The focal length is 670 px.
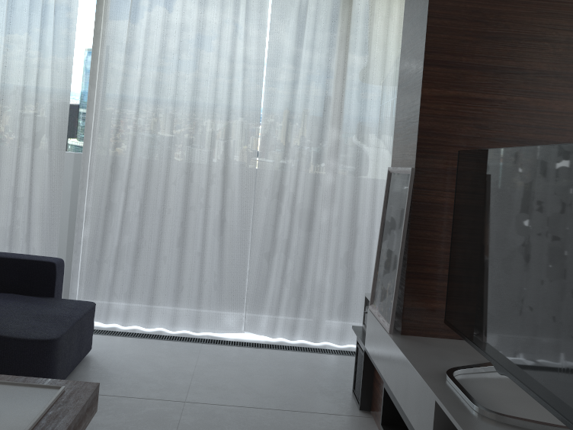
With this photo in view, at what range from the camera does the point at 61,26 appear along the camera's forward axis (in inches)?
174

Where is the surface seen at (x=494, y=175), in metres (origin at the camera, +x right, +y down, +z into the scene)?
(0.71, -0.14, 2.33)

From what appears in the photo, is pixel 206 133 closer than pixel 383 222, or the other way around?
pixel 383 222

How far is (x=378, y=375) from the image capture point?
3.30 metres

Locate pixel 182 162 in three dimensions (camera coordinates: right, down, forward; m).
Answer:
(-0.70, -0.35, 4.49)

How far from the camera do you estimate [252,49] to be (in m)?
4.45

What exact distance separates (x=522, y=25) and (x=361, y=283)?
7.34 feet

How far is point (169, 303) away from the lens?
455 centimetres

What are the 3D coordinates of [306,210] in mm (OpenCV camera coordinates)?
(134, -30, 4533)

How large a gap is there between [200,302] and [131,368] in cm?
89

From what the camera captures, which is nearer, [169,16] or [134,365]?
[134,365]

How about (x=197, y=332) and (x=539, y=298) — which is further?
(x=197, y=332)

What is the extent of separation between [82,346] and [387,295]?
1.67 metres

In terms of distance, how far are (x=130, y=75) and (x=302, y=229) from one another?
1.55 m

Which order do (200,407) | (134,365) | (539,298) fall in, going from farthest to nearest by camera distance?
1. (134,365)
2. (200,407)
3. (539,298)

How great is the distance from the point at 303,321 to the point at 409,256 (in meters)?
1.86

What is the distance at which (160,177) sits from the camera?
4.49 m

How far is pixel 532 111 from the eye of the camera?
2.85m

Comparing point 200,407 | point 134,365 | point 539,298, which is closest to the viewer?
point 539,298

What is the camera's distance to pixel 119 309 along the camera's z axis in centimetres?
455

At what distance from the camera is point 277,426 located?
312 centimetres

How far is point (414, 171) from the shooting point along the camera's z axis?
2839mm

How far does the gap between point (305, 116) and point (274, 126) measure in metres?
0.22
